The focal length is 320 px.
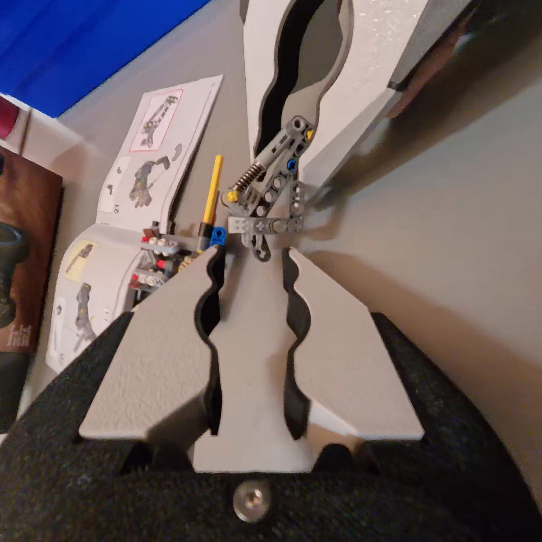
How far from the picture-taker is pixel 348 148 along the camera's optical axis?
0.134 metres

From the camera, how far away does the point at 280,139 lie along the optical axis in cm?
15.4

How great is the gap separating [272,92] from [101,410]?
13.6 cm

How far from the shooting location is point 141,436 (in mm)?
60

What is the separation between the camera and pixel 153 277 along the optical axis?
19.0cm

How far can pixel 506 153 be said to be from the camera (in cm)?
14.0

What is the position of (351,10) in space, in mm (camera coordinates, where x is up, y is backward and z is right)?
(89, -114, 27)

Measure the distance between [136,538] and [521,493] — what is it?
0.210 feet

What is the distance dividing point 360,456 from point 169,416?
0.040 meters

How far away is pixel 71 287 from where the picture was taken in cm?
25.2

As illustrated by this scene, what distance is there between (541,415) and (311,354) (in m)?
0.091

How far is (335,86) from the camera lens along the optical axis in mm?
123

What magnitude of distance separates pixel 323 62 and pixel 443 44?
0.066 metres

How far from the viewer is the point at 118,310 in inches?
8.36

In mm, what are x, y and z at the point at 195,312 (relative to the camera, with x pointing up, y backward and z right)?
(-13, -94, -23)

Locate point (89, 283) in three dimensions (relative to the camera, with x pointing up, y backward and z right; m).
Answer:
(-0.011, -0.237, -0.142)

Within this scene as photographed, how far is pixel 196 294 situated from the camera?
0.335 feet

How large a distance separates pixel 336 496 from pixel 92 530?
0.122ft
